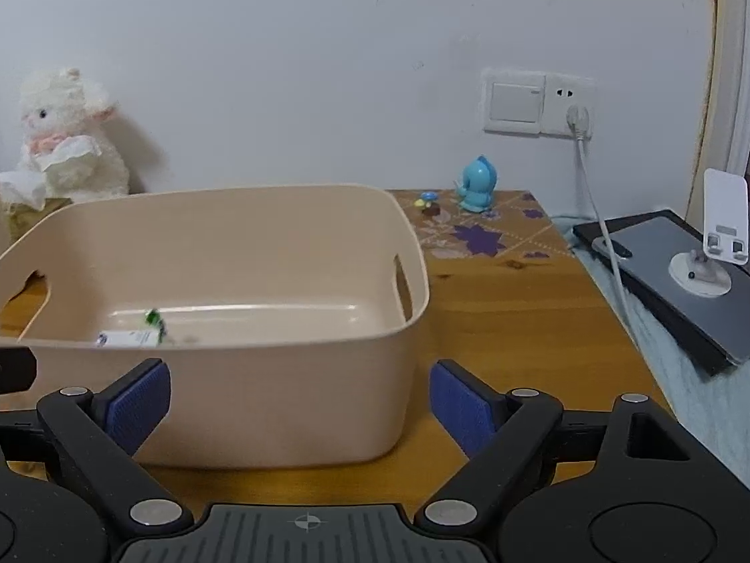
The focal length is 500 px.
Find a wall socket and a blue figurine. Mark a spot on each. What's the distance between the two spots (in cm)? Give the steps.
Wall socket: at (564, 106), depth ≈ 61.6 cm
Blue figurine: at (478, 183), depth ≈ 60.2 cm
Offset across the image ≈ 18.7 cm
Depth offset = 61.6 - 60.2 = 1.4 cm
Distance = √(offset across the image² + depth offset²) = √(18.7² + 1.4²) = 18.8 cm
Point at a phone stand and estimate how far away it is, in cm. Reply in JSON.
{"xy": [698, 277], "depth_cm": 49.7}
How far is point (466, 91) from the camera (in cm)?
62.6
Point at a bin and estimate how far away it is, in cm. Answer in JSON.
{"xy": [277, 397], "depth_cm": 25.1}
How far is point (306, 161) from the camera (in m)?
0.694
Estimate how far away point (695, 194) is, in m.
0.650
